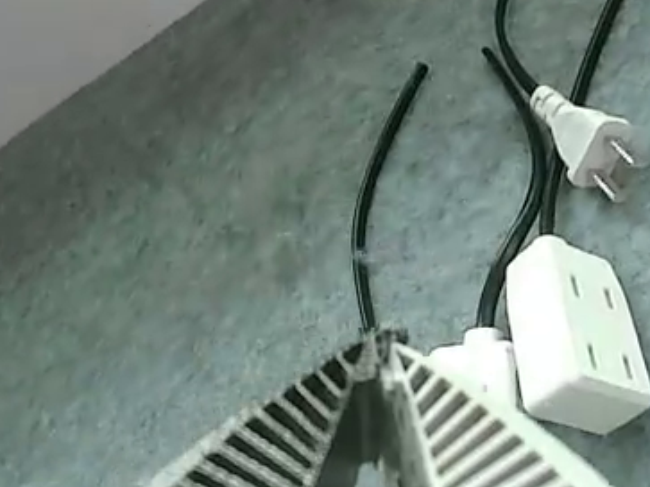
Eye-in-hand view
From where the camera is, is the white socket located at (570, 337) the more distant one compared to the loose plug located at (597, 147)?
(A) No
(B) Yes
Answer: (A)
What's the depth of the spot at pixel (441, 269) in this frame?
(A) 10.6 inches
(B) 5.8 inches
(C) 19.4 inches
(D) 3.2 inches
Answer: (A)
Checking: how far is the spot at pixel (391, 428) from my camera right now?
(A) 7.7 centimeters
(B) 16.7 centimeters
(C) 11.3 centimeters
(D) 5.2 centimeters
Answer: (C)
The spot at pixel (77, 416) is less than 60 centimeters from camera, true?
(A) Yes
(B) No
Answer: (A)
